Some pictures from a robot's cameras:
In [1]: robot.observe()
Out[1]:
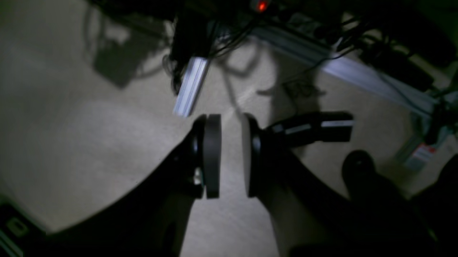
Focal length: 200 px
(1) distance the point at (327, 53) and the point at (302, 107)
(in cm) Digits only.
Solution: 8
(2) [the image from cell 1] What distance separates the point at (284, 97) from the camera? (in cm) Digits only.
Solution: 30
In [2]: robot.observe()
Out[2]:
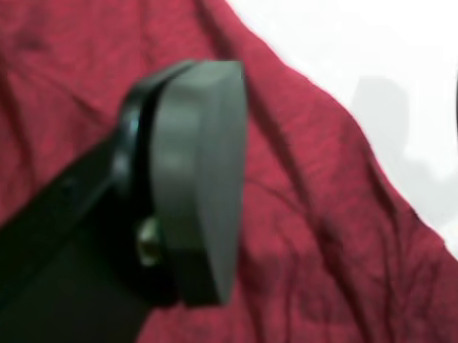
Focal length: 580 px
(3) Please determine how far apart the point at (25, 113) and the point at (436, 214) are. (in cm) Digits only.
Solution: 17
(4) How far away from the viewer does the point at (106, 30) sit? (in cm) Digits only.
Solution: 27
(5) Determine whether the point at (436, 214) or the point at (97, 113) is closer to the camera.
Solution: point at (436, 214)
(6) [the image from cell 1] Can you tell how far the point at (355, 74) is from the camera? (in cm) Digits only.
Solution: 28
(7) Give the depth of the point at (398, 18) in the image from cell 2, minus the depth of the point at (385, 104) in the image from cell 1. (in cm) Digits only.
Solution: -5
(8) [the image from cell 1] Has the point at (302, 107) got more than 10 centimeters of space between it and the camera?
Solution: yes
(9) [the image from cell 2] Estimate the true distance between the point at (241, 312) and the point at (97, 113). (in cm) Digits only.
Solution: 10
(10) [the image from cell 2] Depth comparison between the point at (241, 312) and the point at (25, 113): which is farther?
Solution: point at (25, 113)
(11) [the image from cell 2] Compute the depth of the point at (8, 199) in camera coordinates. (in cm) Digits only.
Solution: 26
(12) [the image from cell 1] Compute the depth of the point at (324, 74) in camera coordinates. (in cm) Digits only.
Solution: 28
